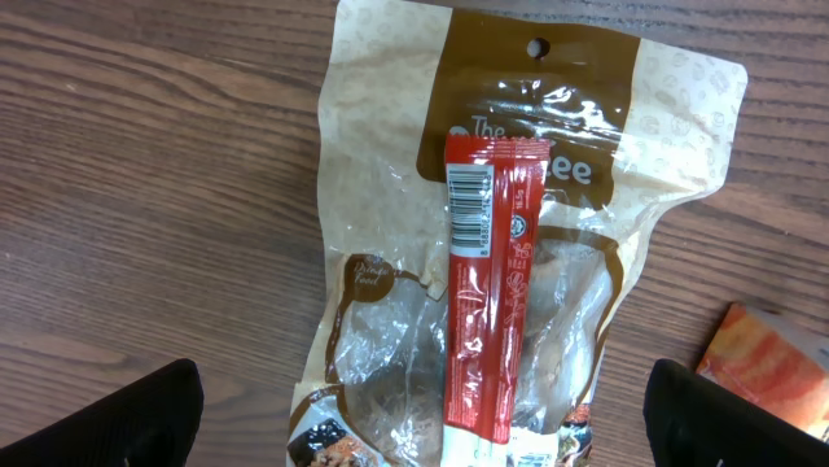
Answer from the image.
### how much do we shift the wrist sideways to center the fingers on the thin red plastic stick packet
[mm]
27 to the right

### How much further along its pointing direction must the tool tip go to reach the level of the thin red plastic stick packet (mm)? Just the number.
63

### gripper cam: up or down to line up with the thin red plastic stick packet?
up

